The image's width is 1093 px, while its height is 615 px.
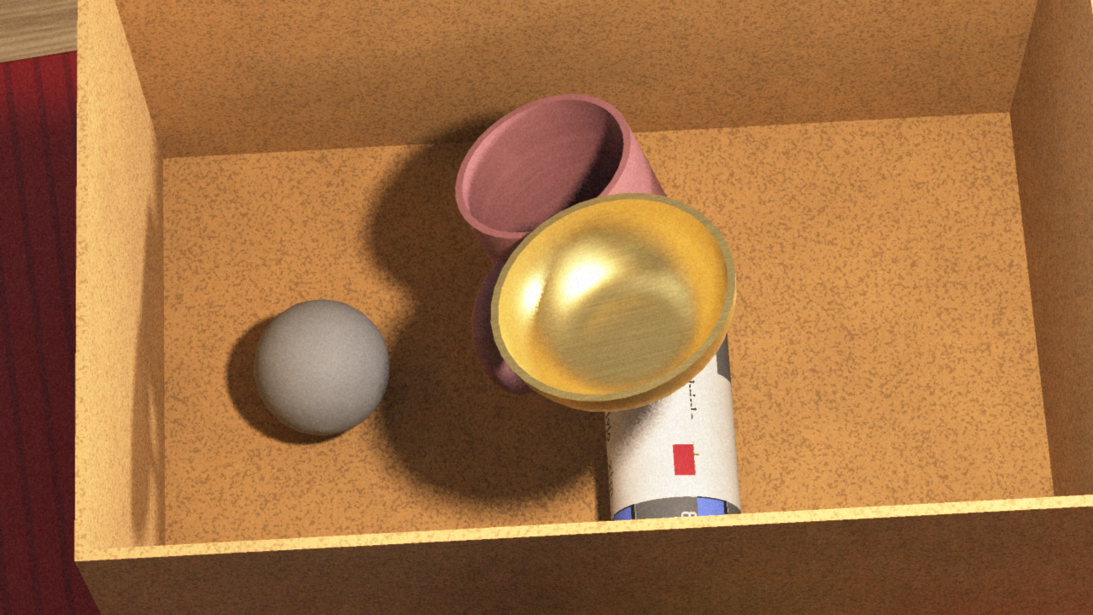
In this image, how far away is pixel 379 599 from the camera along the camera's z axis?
1.192 m

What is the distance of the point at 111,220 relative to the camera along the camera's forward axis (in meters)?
1.250

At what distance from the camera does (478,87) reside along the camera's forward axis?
4.542 feet

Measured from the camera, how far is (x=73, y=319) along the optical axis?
4.620 ft

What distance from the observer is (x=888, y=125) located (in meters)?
1.432

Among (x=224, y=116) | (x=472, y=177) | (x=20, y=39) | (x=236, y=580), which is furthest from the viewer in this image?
(x=20, y=39)

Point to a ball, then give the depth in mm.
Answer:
[321,367], 1335 mm

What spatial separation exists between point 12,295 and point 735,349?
0.313 meters

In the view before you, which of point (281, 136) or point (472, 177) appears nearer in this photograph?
point (472, 177)

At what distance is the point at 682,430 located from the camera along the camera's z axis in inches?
52.11

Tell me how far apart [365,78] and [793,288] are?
205mm

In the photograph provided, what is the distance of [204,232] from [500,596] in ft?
0.961

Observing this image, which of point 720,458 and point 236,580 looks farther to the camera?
point 720,458

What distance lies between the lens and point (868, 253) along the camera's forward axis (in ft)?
4.623

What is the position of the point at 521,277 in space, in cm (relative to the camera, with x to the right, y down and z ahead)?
(-1.0, -1.1, 123.8)

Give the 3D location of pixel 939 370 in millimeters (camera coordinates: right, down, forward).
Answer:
(167, 27, 1388)

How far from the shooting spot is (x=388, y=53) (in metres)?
1.351

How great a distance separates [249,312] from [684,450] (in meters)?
0.209
